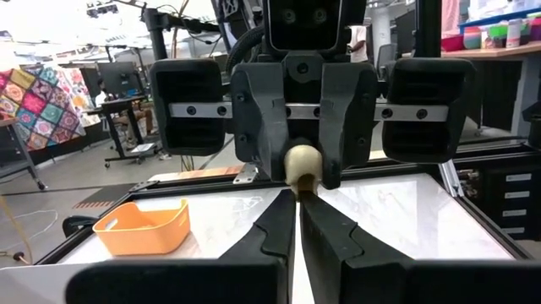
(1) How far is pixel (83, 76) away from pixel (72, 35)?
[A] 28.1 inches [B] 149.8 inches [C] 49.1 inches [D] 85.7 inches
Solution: [A] 28.1 inches
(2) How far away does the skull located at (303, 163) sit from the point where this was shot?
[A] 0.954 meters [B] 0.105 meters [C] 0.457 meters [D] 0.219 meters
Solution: [B] 0.105 meters
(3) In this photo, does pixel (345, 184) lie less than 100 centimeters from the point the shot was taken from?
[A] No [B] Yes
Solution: [B] Yes
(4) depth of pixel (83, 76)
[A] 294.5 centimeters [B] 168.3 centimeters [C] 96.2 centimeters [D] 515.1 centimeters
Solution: [D] 515.1 centimeters
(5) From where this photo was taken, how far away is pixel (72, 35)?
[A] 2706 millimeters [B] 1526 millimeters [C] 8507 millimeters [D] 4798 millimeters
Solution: [D] 4798 millimeters
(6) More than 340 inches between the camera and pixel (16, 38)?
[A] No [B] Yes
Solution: [A] No
